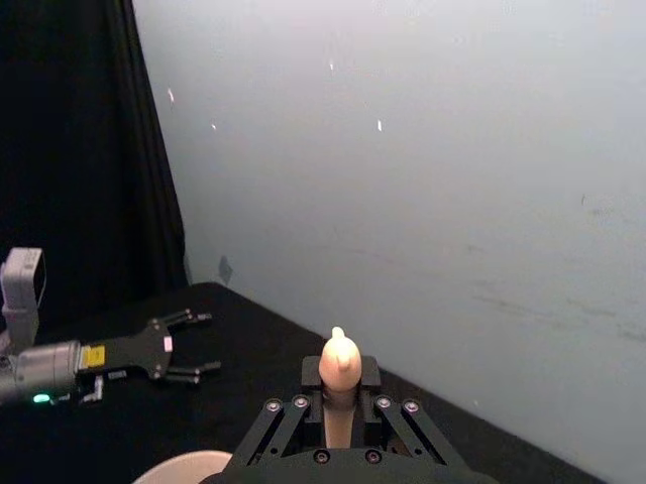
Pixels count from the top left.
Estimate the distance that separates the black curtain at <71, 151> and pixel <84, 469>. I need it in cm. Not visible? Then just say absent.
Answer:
72.0 centimetres
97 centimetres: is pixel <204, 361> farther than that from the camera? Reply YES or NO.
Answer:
NO
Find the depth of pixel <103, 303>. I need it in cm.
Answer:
100.5 centimetres
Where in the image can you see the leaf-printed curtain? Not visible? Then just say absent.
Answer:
absent
